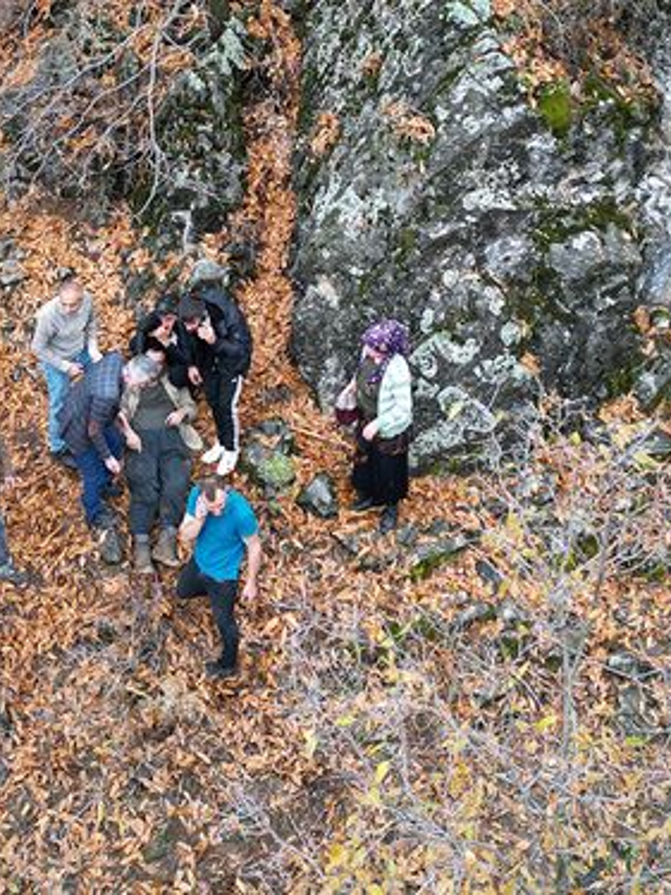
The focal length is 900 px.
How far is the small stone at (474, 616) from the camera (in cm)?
715.6
